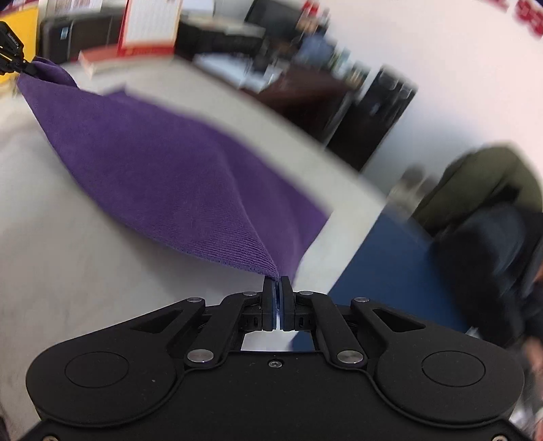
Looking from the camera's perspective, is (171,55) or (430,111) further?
(430,111)

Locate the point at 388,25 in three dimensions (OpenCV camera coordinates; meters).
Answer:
(0.849, -1.484, 1.305)

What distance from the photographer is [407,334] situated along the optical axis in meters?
0.062

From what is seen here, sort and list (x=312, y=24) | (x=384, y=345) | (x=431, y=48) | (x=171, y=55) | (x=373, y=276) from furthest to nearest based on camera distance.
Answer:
(x=312, y=24)
(x=431, y=48)
(x=171, y=55)
(x=373, y=276)
(x=384, y=345)

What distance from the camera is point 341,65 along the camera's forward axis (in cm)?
154.2

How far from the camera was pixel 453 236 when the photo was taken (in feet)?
1.354

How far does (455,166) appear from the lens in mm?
808

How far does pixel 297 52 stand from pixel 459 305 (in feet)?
5.842

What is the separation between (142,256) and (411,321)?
25.2cm

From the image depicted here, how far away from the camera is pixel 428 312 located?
34.5cm

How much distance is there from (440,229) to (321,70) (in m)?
1.235

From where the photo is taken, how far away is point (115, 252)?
23.1cm

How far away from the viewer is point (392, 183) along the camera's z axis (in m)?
1.829

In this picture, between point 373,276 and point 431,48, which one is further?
point 431,48

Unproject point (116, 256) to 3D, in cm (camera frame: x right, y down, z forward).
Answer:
(-16.6, 3.4, 22.9)

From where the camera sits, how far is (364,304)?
8.7 centimetres

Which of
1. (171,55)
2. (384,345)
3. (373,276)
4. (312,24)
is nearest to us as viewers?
(384,345)

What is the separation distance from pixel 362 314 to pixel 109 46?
920mm

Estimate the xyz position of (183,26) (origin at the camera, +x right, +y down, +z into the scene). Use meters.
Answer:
(-0.354, -0.767, 0.711)

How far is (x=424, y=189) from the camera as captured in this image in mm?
1618

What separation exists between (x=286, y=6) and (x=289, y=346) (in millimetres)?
1831

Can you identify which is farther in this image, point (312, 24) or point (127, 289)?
point (312, 24)

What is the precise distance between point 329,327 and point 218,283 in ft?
0.665
